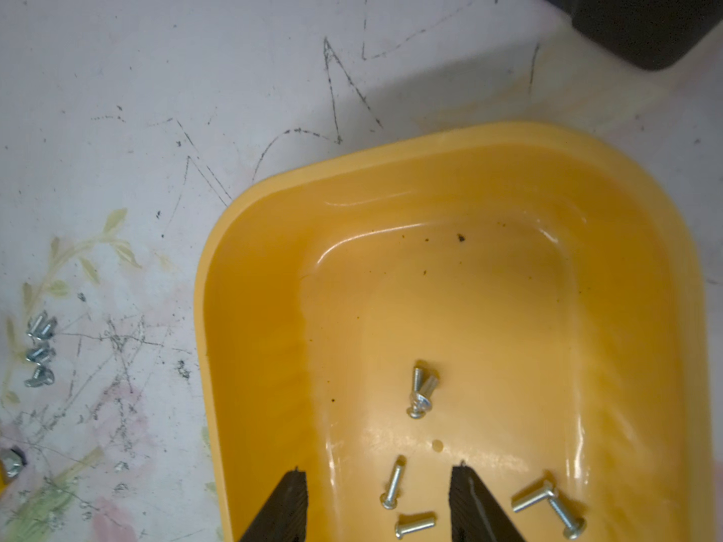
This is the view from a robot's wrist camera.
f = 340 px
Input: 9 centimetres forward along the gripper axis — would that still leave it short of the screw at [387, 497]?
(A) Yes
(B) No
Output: (B) No
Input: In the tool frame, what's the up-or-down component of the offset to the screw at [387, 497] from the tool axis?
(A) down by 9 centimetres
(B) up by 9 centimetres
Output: (A) down by 9 centimetres
